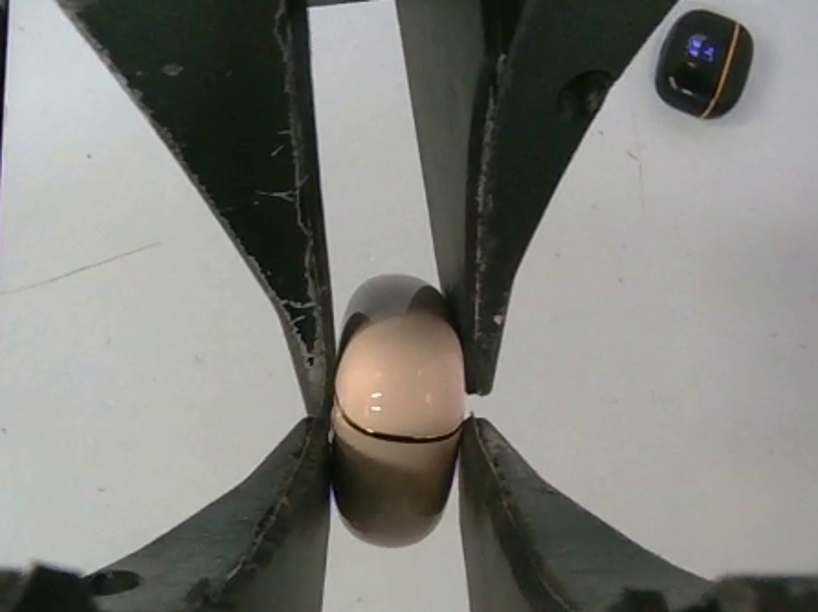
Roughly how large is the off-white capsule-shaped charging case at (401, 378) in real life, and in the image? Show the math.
True size ≈ 4.9 cm
Opposite edges: (386, 547), (411, 277)
Size in pixels = √((411 - 386)² + (547 - 277)²) = 271 px
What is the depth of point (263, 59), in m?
0.083
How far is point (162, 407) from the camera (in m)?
0.356
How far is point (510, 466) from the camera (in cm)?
11.5
